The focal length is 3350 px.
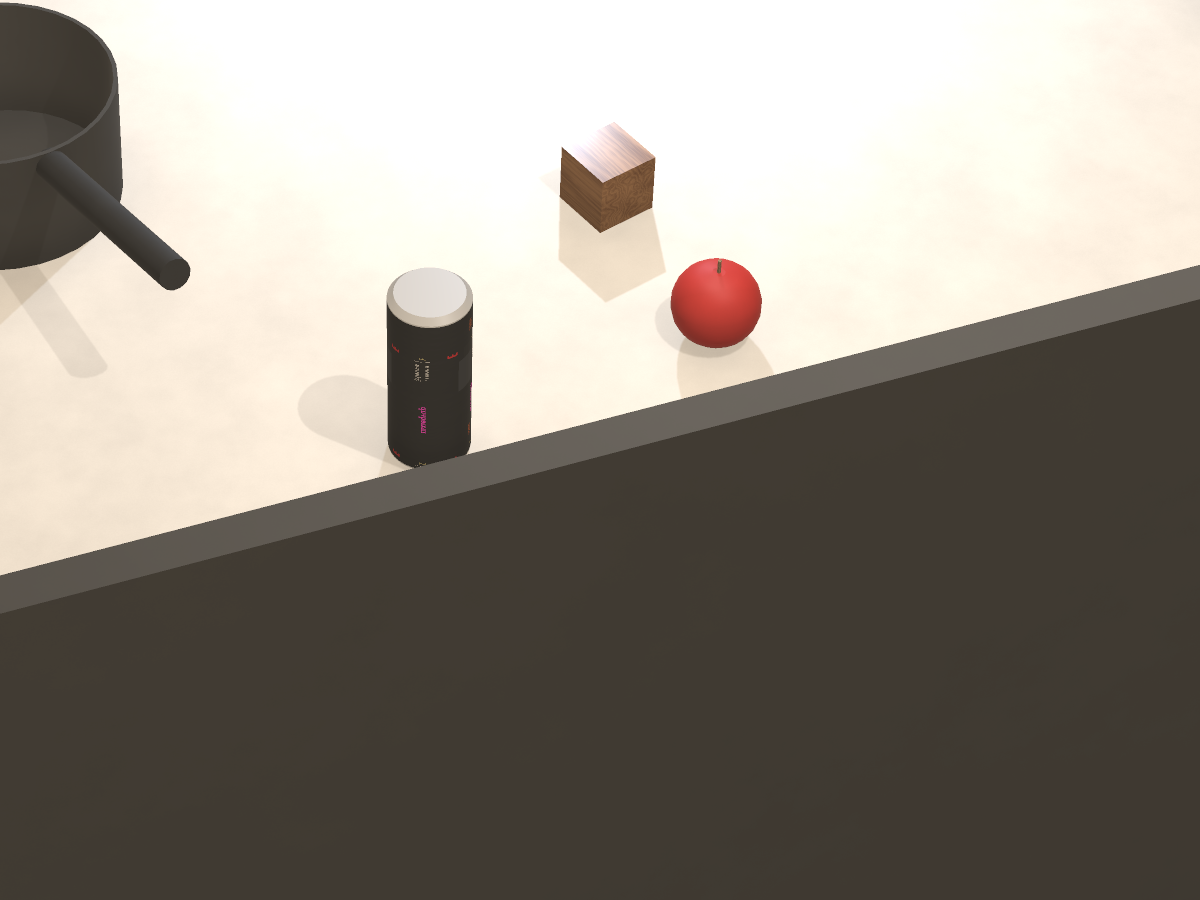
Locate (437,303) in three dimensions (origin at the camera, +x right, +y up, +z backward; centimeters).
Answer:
(-9.9, 8.9, -204.3)

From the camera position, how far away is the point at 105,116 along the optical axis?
2218mm

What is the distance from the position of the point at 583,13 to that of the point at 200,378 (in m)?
0.47

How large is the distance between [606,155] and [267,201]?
23.6cm

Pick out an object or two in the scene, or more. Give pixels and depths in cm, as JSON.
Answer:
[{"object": "block", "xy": [607, 177], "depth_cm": 226.5}]

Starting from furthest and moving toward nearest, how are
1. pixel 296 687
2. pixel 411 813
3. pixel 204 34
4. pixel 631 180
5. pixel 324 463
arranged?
pixel 204 34
pixel 631 180
pixel 324 463
pixel 411 813
pixel 296 687

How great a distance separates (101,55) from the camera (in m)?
2.27

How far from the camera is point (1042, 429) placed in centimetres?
151.3

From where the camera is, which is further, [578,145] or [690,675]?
[578,145]

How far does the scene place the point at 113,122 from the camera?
2.24 metres

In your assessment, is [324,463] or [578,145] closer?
[324,463]

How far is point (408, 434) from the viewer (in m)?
2.10

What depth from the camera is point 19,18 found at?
7.539ft

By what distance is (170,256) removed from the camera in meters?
2.08

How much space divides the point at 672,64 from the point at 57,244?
18.67 inches

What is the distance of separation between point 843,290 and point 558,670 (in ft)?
2.67

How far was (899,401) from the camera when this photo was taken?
1460 mm

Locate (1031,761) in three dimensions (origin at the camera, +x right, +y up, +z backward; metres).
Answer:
(0.219, -0.158, -1.701)
